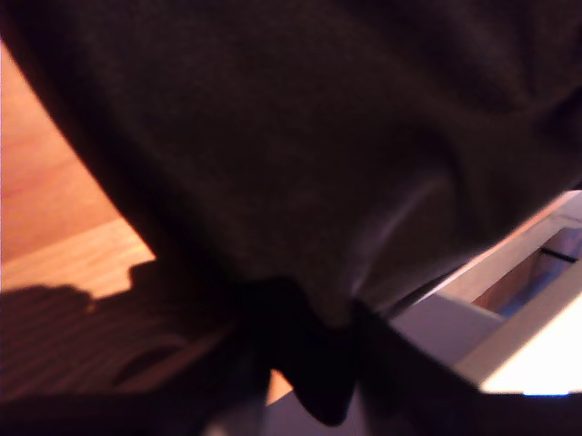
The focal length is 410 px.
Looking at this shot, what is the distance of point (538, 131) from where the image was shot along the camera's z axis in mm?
185

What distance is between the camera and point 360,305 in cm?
13.0

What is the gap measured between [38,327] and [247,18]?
9.4 centimetres

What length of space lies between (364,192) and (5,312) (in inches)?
4.20

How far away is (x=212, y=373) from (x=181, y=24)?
0.080m

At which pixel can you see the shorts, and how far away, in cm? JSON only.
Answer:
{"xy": [318, 136], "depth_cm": 13.0}

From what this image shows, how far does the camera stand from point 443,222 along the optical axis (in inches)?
6.69

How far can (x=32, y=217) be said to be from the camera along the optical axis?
93mm

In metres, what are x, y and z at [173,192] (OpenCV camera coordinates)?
(-0.033, -0.009, 0.107)

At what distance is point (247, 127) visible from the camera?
0.116 metres

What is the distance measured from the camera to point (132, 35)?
0.303 ft

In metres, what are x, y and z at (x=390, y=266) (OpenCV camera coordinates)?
(0.034, 0.015, 0.156)

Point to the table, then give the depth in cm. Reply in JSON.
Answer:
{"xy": [45, 209], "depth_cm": 9.4}

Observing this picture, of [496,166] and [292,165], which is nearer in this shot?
[292,165]

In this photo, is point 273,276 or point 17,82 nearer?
point 17,82

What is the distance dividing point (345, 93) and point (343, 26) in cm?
1.9

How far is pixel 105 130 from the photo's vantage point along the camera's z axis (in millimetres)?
95

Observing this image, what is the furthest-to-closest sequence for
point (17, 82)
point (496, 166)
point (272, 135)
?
point (496, 166) > point (272, 135) > point (17, 82)

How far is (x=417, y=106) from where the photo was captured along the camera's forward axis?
14.8 cm
